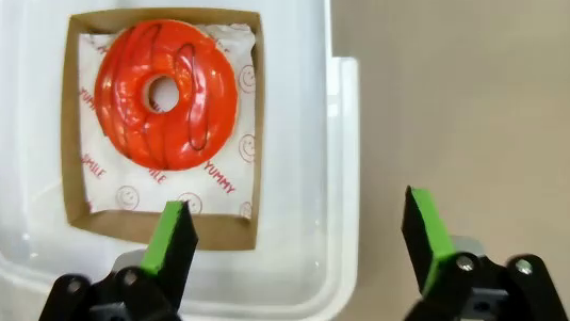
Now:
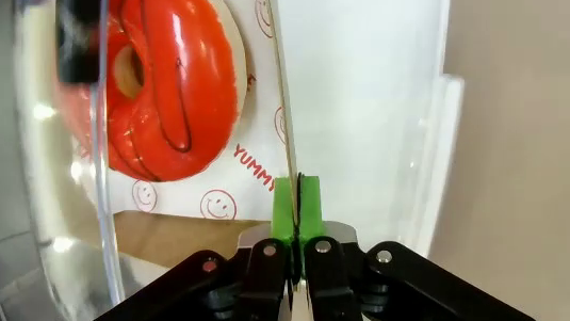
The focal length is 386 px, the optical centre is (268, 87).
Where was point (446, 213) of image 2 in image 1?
[364, 217]
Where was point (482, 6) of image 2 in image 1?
out of view
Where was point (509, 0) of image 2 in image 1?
out of view
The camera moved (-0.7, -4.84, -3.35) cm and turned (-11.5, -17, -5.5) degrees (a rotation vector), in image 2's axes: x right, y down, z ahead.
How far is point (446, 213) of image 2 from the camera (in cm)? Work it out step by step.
In image 1: (364, 217)
Lens distortion: too large to triangulate
Depth: about 26.9 cm
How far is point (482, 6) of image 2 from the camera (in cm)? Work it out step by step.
In image 1: out of view, so can't triangulate
Depth: about 24.2 cm
